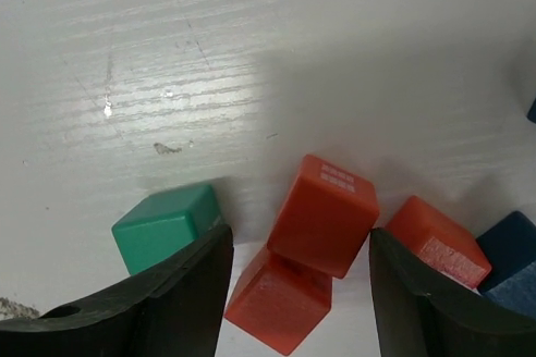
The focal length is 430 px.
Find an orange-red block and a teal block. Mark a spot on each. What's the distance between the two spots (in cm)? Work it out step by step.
Orange-red block: pixel (437, 242), depth ~ 14.2 cm
Teal block: pixel (165, 226), depth ~ 14.5 cm
Difference across the image ~ 9.2 cm
Depth difference = 14.5 - 14.2 = 0.3 cm
Total distance = sqrt(difference across the image**2 + depth difference**2) = sqrt(9.2**2 + 0.3**2) = 9.2 cm
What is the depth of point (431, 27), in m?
0.148
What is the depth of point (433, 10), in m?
0.146
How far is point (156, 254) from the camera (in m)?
0.149
